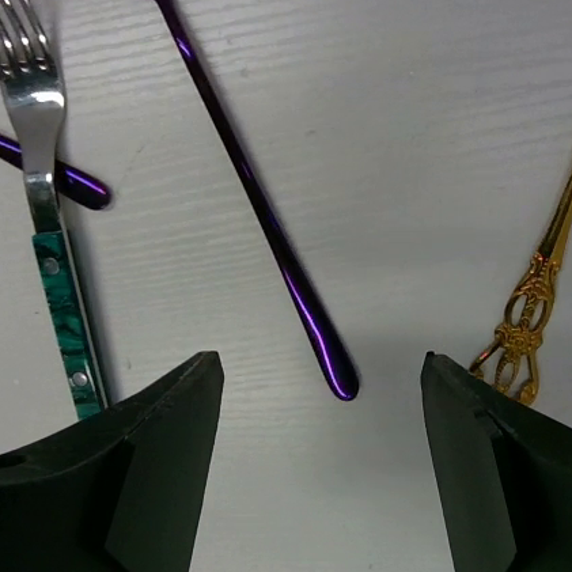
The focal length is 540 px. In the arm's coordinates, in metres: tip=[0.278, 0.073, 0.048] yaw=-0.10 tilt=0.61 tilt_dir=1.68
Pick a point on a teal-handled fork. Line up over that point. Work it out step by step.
Teal-handled fork: at (11, 30)
Spot straight below the gripper: (340, 313)
Gap right in the picture: about -0.112 m
Gap up in the picture: about 0.099 m
Picture right, in the arm's axes = (cos(yaw), sin(yaw)) = (cos(-0.10), sin(-0.10)) = (0.995, -0.100)
Picture up, in the arm's axes = (-sin(yaw), cos(yaw)) = (0.100, 0.995)
Move = gap right * picture right + gap up * picture up = -0.112 * (0.995, -0.100) + 0.099 * (0.100, 0.995) = (-0.102, 0.110) m
Goal = tip + move = (0.278, 0.073) + (-0.102, 0.110) = (0.176, 0.183) m
Distance to move = sqrt((-0.102)^2 + 0.110^2) = 0.150 m
Lined up before moving (within 0.02 m)? 0.150 >= 0.02, so no
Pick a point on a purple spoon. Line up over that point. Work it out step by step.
Purple spoon: at (340, 377)
Spot straight below the gripper: (340, 313)
Gap right in the picture: about 0.000 m
Gap up in the picture: about -0.023 m
Picture right, in the arm's axes = (cos(yaw), sin(yaw)) = (cos(-0.10), sin(-0.10)) = (0.995, -0.100)
Picture up, in the arm's axes = (-sin(yaw), cos(yaw)) = (0.100, 0.995)
Move = gap right * picture right + gap up * picture up = 0.000 * (0.995, -0.100) + (-0.023) * (0.100, 0.995) = (-0.002, -0.023) m
Goal = tip + move = (0.278, 0.073) + (-0.002, -0.023) = (0.276, 0.050) m
Distance to move = sqrt((-0.002)^2 + (-0.023)^2) = 0.023 m
Lined up before moving (within 0.02 m)? 0.023 >= 0.02, so no
